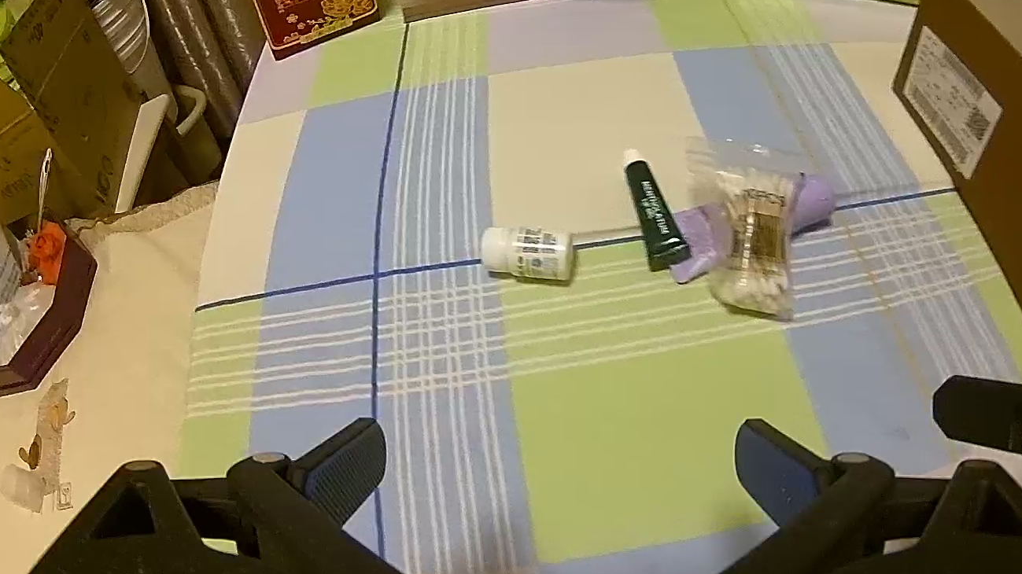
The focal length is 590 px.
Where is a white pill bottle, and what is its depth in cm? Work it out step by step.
Pixel: (531, 253)
Endpoints: (481, 248), (573, 257)
Size in the image = √((573 - 481)² + (257 - 248)²) = 92 px
Real size ≈ 4.8 cm
Depth = focal length · real size / size in the image = 590 · 4.8 / 92 = 30.8 cm
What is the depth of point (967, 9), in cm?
27.6
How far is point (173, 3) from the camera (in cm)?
107.3
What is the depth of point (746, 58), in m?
0.411
